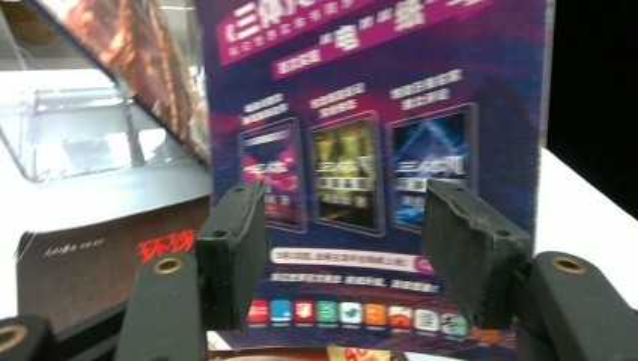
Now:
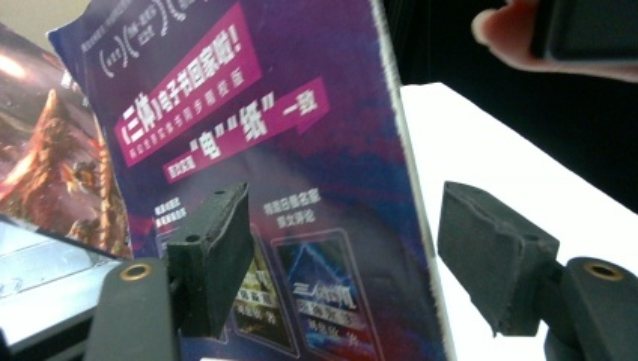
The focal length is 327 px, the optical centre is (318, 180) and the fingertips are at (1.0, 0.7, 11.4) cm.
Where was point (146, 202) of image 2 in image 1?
[236, 100]
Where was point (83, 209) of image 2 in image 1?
[160, 93]
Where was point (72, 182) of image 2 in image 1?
[150, 68]
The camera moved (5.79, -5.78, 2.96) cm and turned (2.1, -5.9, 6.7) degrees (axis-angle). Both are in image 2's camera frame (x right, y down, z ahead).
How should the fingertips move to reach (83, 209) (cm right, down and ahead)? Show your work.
Match in image 1: (160, 93)
Lens distortion: small
With the camera's turn undone = (160, 93) rotated by (-2.1, 5.9, -6.7) degrees = (193, 125)
Disparity in x = 193 - 83 = 110 px
Pixels from centre = 193 - 318 = -125 px
Depth = (focal length * move right - pixels from centre * move ahead) / disparity = (327 * 5.79 - (-125) * 2.96) / 110 = (1893.33 - (-370)) / 110 = 2263.33 / 110 = 20.6 cm
Right of the camera: about -15.0 cm
Down from the camera: about 1.8 cm
From the fingertips = (right, down, depth) - fingertips = (-15.0, 1.8, 20.6) - (1.0, 0.7, 11.4) = (-16.0, 1.1, 9.2) cm
Between the fingers? no
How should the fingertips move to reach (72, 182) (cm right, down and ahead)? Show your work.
Match in image 1: (150, 68)
Lens distortion: small
With the camera's turn undone = (150, 68) rotated by (-2.1, 5.9, -6.7) degrees = (182, 103)
Disparity in x = 182 - 72 = 110 px
Pixels from centre = 182 - 318 = -136 px
Depth = (focal length * move right - pixels from centre * move ahead) / disparity = (327 * 5.79 - (-136) * 2.96) / 110 = (1893.33 - (-402.56)) / 110 = 2295.89 / 110 = 20.9 cm
Right of the camera: about -15.9 cm
Down from the camera: about 0.1 cm
From the fingertips = (right, down, depth) - fingertips = (-15.9, 0.1, 20.9) - (1.0, 0.7, 11.4) = (-16.9, -0.6, 9.5) cm
Between the fingers? no
